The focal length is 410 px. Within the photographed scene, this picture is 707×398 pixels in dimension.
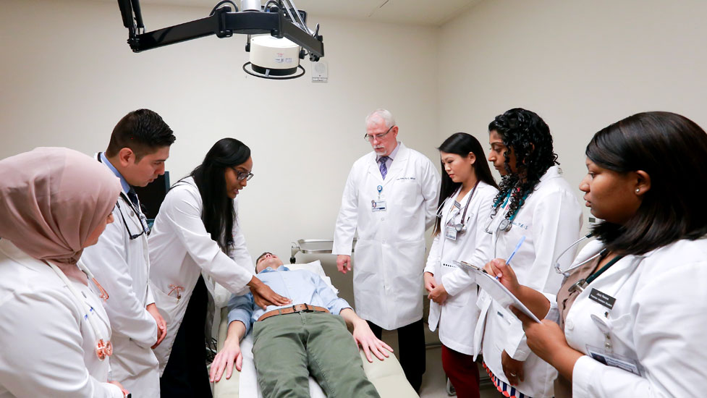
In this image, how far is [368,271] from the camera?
8.54 feet

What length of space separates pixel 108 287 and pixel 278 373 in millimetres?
650

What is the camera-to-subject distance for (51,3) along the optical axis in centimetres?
282

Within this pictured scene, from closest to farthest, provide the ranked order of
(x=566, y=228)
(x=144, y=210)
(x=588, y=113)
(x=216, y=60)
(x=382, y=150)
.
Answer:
1. (x=566, y=228)
2. (x=144, y=210)
3. (x=588, y=113)
4. (x=382, y=150)
5. (x=216, y=60)

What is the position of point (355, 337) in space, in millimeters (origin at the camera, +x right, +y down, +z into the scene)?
(10, 620, 1841)

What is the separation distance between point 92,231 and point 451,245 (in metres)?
1.61

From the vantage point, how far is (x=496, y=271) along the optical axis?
4.08ft

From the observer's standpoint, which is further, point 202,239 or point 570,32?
point 570,32

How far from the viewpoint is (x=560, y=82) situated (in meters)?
2.37

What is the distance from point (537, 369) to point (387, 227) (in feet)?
4.05

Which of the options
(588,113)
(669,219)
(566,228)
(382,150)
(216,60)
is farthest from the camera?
(216,60)

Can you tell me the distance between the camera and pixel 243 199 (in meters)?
3.29

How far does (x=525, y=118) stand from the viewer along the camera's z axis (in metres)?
1.56

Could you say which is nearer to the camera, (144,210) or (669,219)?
(669,219)

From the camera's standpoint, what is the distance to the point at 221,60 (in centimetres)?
316

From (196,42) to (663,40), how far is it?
2.91m

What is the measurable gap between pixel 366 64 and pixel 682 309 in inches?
122

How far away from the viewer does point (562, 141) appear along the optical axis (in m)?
2.38

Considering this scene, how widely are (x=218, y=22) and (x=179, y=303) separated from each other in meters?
1.31

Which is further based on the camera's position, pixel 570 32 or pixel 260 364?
pixel 570 32

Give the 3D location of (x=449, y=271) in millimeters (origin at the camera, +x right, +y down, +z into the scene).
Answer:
(484, 362, 2070)

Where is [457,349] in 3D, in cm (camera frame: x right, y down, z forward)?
(50, 72, 197)

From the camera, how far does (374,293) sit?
2576 mm
